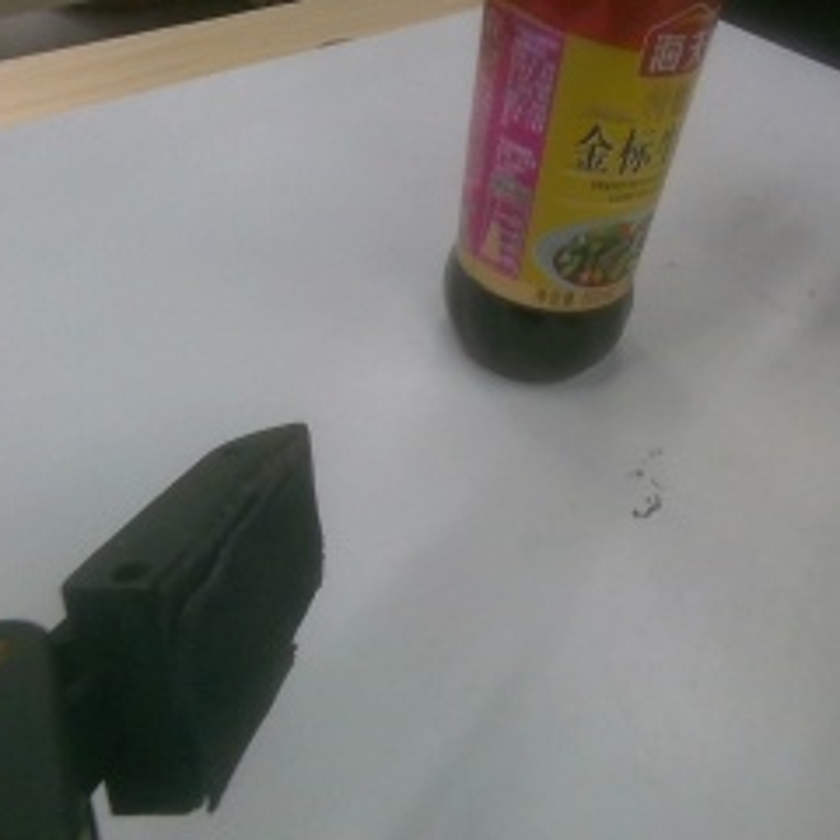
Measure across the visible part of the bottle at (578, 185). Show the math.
Real size ≈ 5.6 cm
Edges: (468, 169), (658, 197)
Apparent size = √((658 - 468)² + (197 - 169)²) = 192 px
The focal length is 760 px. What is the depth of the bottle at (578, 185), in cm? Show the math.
Distance = focal length · real size / apparent size = 760 · 5.6 / 192 = 22.2 cm
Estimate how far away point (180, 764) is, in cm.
6.7
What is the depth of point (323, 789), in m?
0.167
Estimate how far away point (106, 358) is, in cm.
24.0
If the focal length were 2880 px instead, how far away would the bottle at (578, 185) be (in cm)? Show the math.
Distance = focal length · real size / apparent size = 2880 · 5.6 / 192 = 84.0 cm
